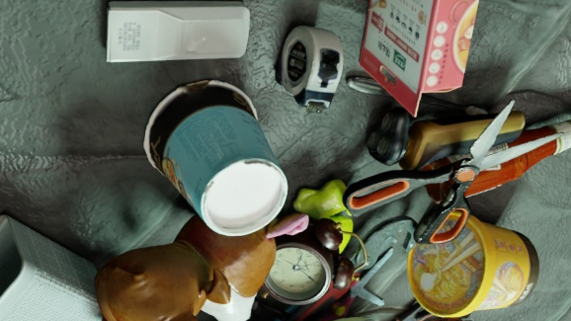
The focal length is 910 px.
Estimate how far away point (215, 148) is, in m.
0.753
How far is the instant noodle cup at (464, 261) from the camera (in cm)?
104.0
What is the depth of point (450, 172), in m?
0.902
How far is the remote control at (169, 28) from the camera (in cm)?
77.0
